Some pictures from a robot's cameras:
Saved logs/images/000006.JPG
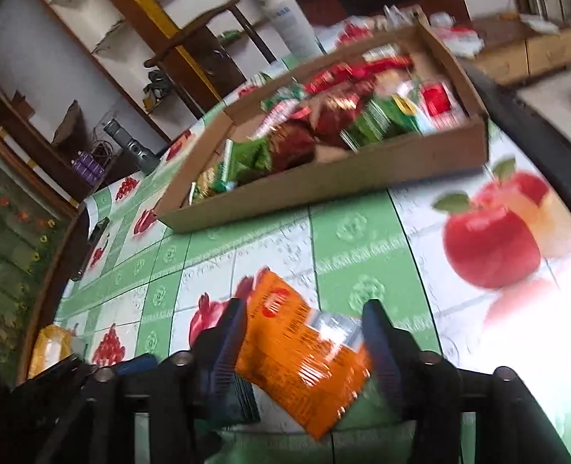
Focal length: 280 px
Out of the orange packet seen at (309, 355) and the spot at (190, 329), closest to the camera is the orange packet seen at (309, 355).
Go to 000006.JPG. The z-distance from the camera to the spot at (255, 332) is 140 mm.
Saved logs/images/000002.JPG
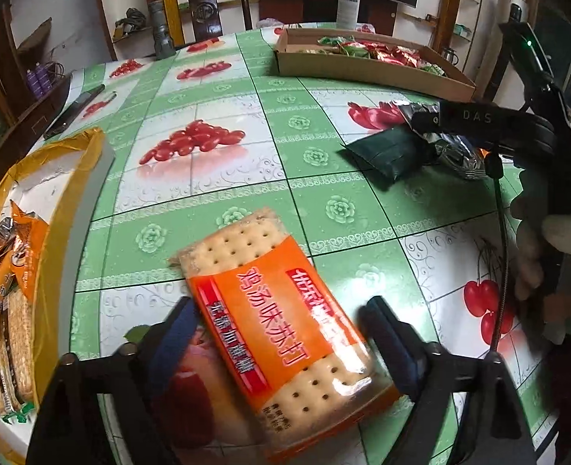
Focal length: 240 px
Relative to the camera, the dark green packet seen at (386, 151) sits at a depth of 170 mm.
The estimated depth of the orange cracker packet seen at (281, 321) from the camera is 95 mm.
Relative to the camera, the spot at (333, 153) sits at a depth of 181 mm.
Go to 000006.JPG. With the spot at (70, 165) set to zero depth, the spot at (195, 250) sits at -975 mm.
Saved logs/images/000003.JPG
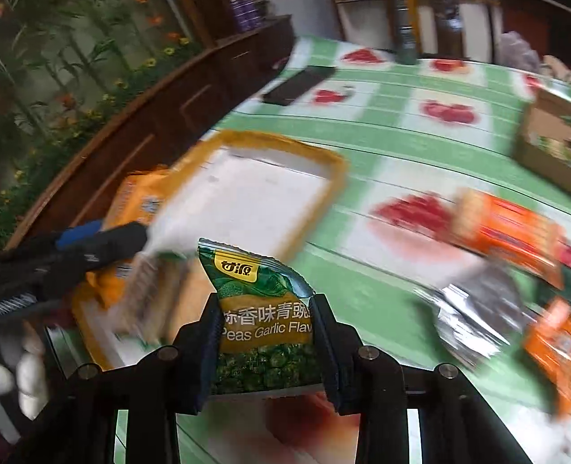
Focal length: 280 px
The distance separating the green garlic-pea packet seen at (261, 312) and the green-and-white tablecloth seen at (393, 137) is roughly 290 mm.
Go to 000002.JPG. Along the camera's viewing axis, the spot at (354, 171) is 170 mm out.
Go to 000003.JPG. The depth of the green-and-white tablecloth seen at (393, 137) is 313 mm.
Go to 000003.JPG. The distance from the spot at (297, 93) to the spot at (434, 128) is 252 mm.
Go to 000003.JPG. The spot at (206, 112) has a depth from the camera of 1227 mm.
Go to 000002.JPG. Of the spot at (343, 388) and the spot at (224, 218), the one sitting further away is the spot at (224, 218).
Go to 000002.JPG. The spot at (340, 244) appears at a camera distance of 137 mm.
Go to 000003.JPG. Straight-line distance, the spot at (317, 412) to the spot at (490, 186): 267 mm.
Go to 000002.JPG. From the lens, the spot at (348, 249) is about 136 mm away.
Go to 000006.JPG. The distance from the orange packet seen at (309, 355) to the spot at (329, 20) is 1558 mm.
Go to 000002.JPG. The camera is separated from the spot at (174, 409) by 86 mm.
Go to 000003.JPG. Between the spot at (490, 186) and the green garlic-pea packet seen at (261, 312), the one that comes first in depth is the green garlic-pea packet seen at (261, 312).
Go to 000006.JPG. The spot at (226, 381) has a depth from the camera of 83 mm.
